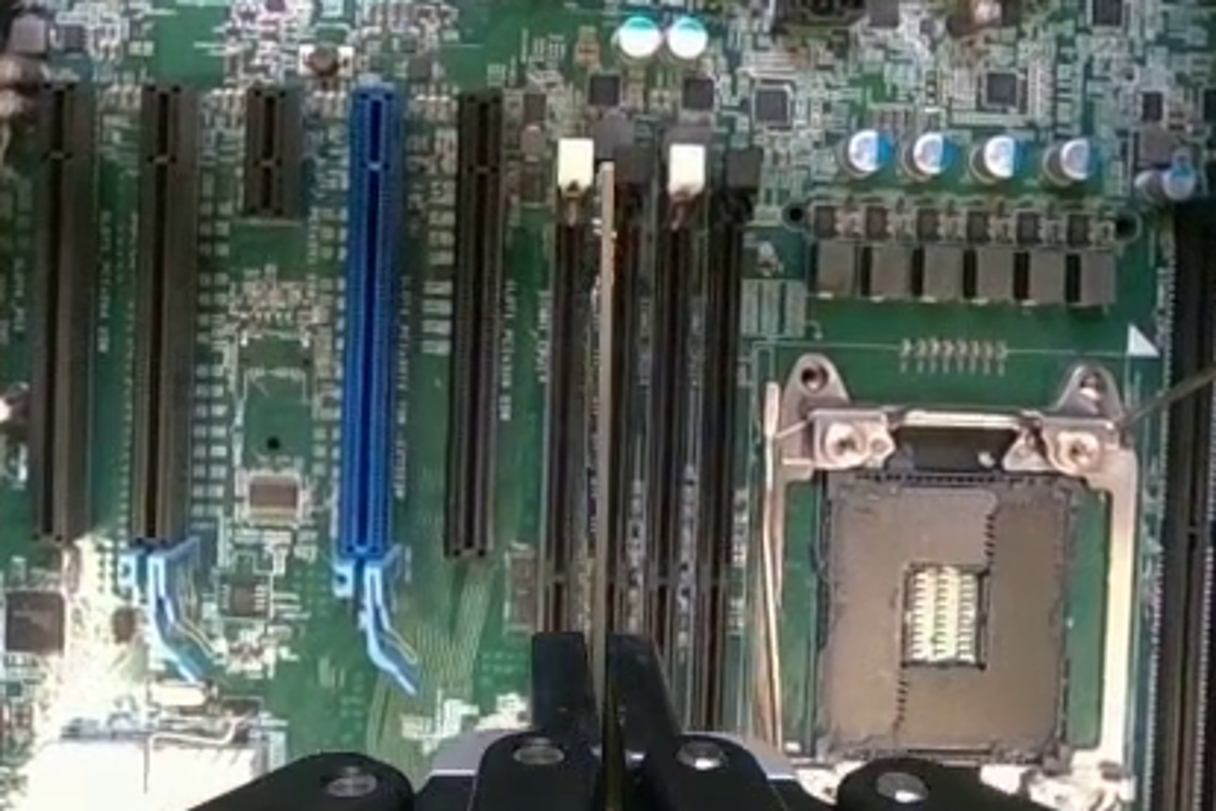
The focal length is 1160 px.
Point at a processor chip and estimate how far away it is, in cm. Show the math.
Position in the image: (950, 568)
Edges: (829, 615), (1064, 622)
Apparent size = sqrt((1064 - 829)**2 + (622 - 615)**2) = 235 px
True size ~ 4.8 cm
Depth = focal length * true size / apparent size = 1160 * 4.8 / 235 = 23.7 cm
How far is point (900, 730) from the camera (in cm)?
23.0
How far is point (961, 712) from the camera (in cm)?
23.0
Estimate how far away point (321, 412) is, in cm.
23.3
